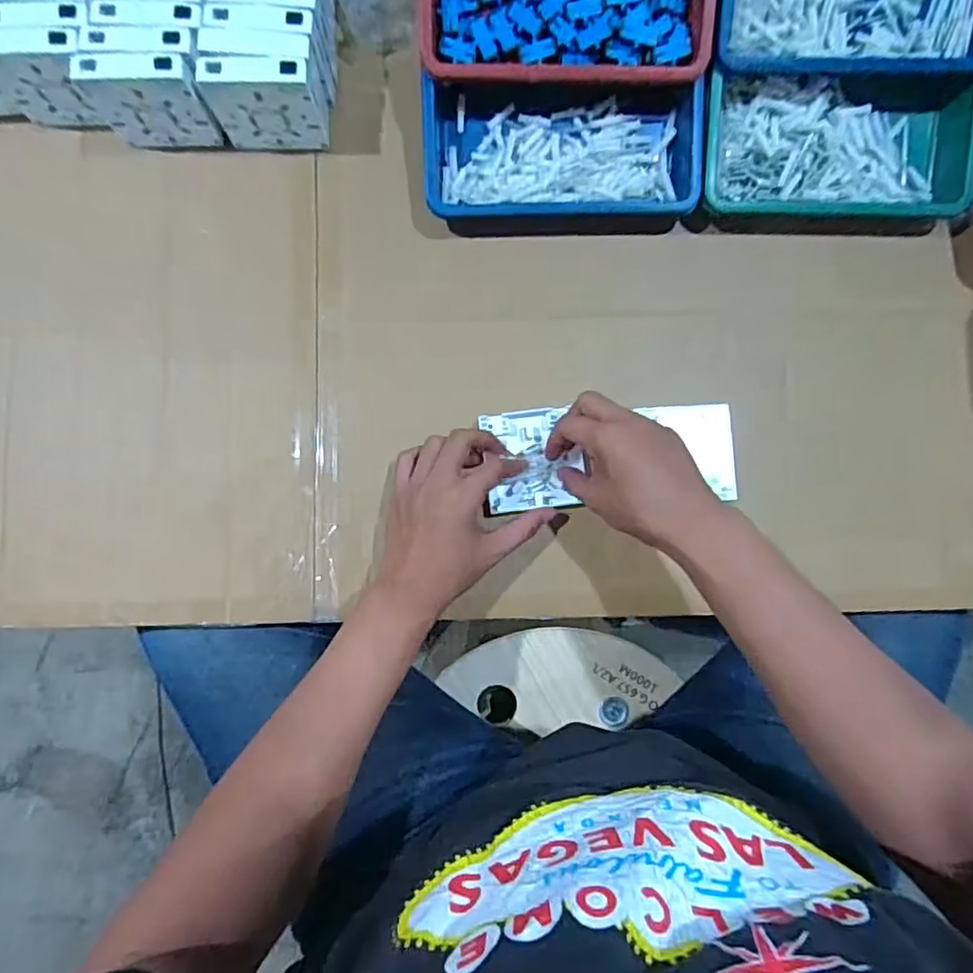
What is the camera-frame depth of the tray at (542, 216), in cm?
54.4
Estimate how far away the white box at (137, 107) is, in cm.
51.3
